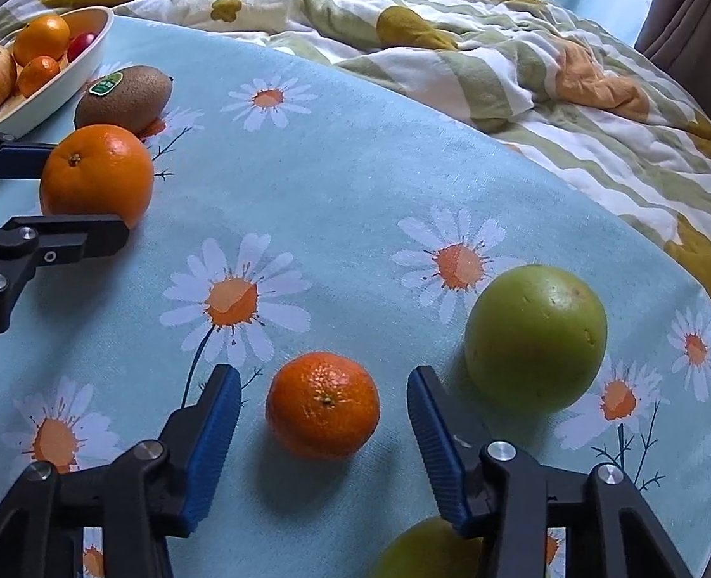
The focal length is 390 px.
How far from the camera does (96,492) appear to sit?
0.190 ft

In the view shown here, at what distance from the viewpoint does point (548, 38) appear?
52.0 centimetres

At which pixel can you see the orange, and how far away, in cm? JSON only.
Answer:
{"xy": [97, 178], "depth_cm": 12.7}

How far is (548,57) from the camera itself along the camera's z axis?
500 millimetres

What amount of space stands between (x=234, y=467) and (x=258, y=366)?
1.56 inches

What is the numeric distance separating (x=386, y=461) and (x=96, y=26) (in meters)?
0.40

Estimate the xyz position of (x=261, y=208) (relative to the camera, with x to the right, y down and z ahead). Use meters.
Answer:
(-0.043, -0.037, 0.173)

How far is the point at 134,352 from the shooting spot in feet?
0.46

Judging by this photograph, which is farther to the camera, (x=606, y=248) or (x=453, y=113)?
(x=453, y=113)

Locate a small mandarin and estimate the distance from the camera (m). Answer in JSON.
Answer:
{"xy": [323, 405], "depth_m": 0.103}

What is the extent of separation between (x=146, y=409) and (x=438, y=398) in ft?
0.36

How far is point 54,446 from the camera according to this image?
4.61 inches

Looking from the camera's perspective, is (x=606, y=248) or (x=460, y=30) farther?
(x=460, y=30)

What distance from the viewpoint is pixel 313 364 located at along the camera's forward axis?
11.2cm

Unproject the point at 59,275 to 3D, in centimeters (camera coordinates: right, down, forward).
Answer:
(-14.5, -0.6, 15.1)

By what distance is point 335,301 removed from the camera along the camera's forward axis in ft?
0.51

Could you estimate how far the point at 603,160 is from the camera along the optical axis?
1.562 ft

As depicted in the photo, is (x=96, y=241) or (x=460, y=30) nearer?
(x=96, y=241)

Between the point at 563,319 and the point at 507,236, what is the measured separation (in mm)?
76
